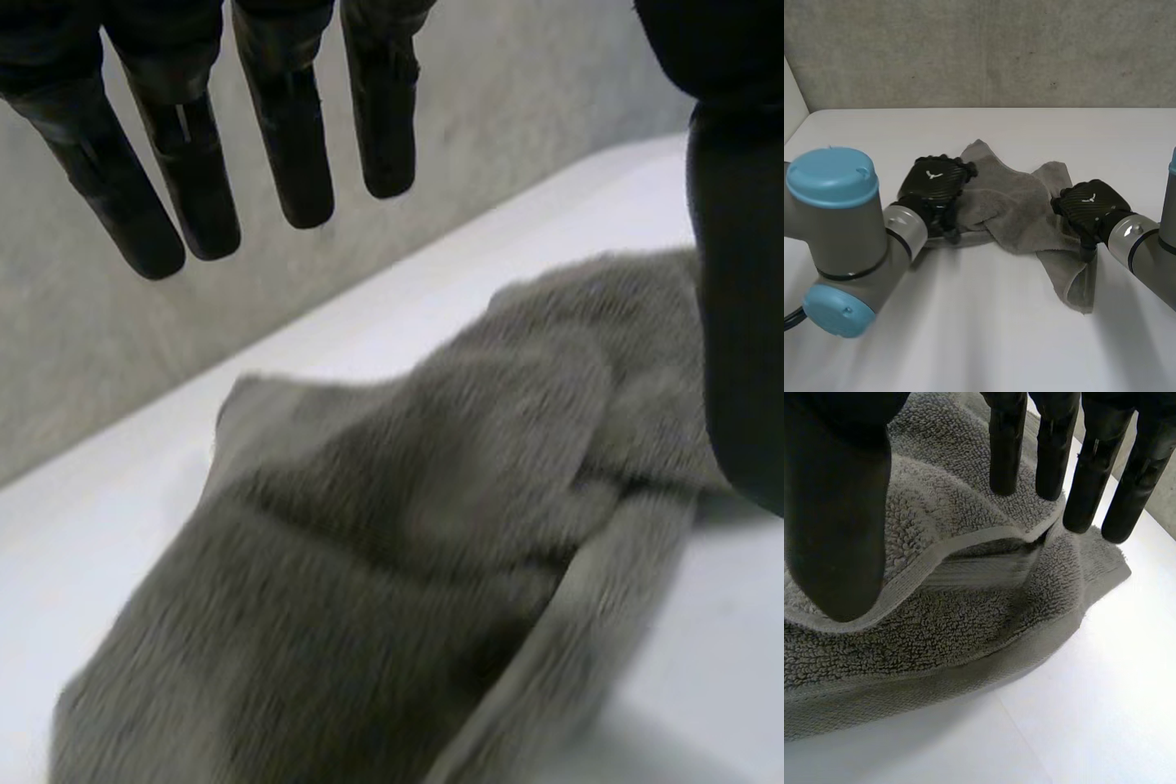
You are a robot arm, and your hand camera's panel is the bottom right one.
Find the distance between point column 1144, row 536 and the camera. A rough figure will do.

About 490 millimeters from the camera.

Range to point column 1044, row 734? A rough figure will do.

Roughly 177 millimeters from the viewpoint.

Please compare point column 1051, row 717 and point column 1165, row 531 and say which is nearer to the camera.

That's point column 1051, row 717.

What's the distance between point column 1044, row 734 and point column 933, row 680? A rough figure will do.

roughly 70 millimeters

